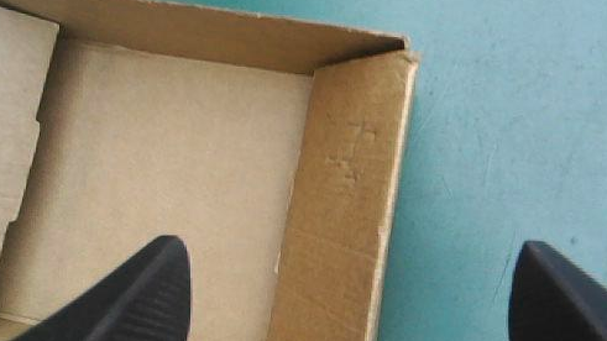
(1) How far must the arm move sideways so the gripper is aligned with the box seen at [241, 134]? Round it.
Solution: Looks like 6 cm left.
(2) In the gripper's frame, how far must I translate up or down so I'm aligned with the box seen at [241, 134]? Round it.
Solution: It's 7 cm down in the gripper's frame.
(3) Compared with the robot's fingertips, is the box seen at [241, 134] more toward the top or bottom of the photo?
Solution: The box seen at [241, 134] is nearer the top of the photo than the robot's fingertips.
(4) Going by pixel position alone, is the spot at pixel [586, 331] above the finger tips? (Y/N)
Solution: N.
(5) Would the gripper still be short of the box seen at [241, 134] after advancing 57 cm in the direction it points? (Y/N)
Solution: N
